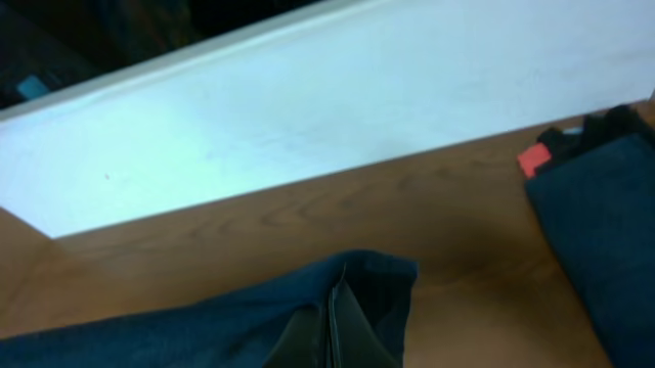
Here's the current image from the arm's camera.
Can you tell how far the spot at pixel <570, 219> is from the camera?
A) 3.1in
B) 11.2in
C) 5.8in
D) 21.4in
D) 21.4in
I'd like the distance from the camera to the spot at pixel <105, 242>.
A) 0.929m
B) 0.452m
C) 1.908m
A) 0.929m
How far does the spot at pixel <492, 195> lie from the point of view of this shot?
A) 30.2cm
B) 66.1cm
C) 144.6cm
B) 66.1cm
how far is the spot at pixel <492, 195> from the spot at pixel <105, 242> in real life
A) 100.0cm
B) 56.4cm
A) 100.0cm
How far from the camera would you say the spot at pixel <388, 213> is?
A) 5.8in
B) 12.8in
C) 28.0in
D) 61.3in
C) 28.0in
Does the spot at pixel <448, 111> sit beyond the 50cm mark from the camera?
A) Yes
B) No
A) Yes
